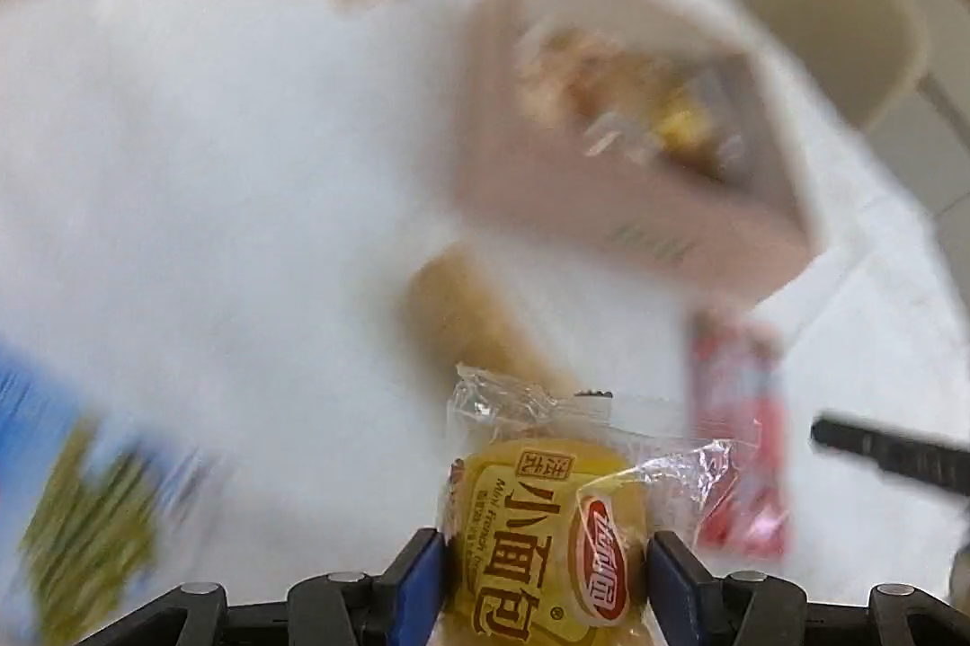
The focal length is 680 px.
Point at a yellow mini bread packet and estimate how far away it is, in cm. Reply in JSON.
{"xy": [547, 519], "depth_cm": 12.6}
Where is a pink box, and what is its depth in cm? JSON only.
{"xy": [656, 215], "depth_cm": 33.6}
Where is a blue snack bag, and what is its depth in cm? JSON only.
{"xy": [17, 499], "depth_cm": 17.3}
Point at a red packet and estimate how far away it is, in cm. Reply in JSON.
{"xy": [731, 353], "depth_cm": 37.8}
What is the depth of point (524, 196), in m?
0.322
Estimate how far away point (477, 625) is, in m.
0.125
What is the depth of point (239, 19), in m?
0.313
